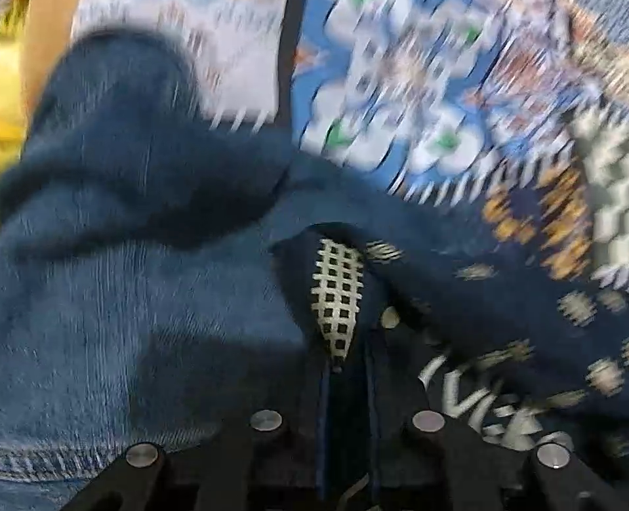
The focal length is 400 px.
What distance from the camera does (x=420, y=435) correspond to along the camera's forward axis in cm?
7.2

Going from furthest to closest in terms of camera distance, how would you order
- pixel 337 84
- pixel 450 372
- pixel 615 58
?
pixel 615 58
pixel 337 84
pixel 450 372

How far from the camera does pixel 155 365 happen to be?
0.119 metres

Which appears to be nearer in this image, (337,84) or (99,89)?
(99,89)

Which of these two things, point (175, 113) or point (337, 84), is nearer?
point (175, 113)

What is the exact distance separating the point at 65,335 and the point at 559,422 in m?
0.163

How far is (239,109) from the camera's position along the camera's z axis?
15.7 centimetres

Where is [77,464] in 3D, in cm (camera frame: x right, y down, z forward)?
(-7.4, 6.4, 9.5)

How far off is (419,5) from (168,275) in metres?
0.173

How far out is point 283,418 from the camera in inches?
3.11

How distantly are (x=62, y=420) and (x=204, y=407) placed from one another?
48mm

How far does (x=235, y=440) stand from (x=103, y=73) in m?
0.107

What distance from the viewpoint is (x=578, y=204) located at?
0.519ft

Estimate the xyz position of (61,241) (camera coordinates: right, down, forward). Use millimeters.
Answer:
(-79, -4, 107)

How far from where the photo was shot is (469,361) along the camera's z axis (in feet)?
0.395

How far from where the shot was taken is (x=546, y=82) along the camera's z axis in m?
0.206

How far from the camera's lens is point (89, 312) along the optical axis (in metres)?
0.113

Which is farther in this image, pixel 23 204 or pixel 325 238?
pixel 325 238

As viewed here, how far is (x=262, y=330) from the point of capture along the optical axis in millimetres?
139

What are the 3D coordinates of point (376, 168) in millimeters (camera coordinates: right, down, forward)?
(30, -43, 192)

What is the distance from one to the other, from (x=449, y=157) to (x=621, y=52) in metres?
0.178

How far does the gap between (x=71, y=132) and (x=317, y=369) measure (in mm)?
96

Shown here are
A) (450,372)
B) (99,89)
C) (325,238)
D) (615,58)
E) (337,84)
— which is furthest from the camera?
(615,58)
